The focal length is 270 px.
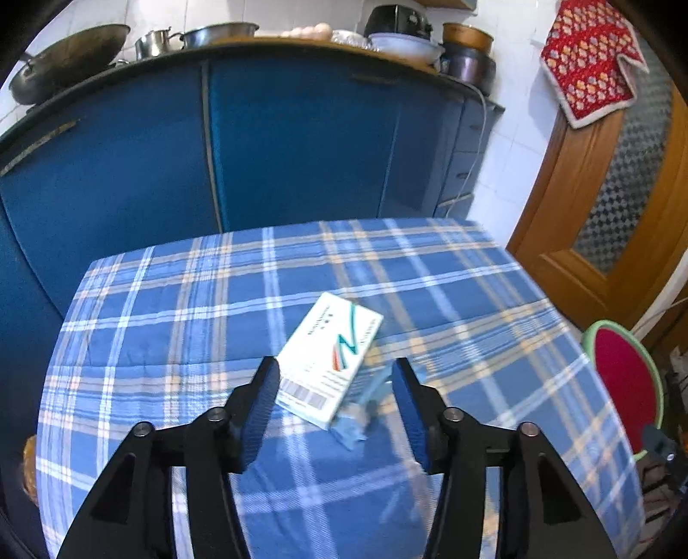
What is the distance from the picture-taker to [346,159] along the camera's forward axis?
559 mm

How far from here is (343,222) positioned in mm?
318

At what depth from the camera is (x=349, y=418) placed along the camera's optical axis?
0.466 feet

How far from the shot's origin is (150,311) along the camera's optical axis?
0.661 feet

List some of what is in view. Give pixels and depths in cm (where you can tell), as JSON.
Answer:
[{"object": "blue plaid tablecloth", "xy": [215, 336], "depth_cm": 19.3}, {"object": "wooden door", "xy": [624, 207]}, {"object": "pale blue wrapper", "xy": [363, 402]}]

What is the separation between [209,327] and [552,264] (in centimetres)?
138.6

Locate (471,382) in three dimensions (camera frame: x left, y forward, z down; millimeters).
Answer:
(-104, 180, 69)

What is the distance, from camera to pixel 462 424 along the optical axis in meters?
0.070

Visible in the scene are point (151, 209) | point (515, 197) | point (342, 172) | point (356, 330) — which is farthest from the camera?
point (515, 197)

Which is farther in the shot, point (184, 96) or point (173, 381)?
point (184, 96)

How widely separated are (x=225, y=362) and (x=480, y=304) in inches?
9.35

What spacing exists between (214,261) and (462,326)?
25.0 cm

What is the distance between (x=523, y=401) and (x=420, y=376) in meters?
0.098

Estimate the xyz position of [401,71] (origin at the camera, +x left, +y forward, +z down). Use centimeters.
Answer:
(-15.4, 46.2, -53.8)

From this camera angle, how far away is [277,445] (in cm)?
14.2

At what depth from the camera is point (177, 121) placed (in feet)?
0.929

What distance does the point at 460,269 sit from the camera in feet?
0.904

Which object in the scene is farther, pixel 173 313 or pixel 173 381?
pixel 173 313
